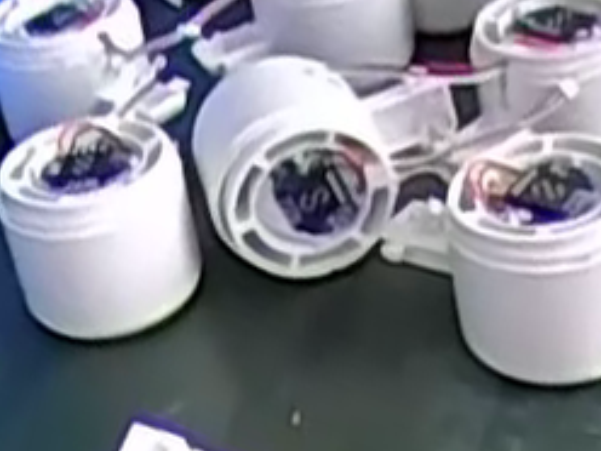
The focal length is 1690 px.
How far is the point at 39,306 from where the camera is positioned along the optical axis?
530mm

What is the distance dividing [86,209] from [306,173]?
0.225 ft

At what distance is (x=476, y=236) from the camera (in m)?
0.456

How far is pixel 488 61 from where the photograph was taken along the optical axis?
0.537 metres

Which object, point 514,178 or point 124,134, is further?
point 124,134

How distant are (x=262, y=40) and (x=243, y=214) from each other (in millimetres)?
119

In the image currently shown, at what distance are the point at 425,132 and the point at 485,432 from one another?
0.118m

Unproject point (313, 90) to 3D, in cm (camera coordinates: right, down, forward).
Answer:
(0.4, -4.3, 54.0)

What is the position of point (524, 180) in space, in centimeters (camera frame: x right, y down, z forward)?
(6.4, -1.3, 47.9)

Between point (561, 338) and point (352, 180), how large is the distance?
90 mm

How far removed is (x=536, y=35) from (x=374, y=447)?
152 millimetres

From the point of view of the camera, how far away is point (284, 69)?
540mm

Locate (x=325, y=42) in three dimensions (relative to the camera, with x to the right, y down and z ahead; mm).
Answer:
(9, -68, 622)

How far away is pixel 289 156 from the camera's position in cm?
51.5

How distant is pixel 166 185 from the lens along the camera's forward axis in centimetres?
51.3

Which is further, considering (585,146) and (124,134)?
(124,134)

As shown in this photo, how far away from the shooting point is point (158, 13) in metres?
0.705

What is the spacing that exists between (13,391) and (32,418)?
1.5cm

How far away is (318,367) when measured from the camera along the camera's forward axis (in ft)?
1.671

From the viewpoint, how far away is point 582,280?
0.452 m
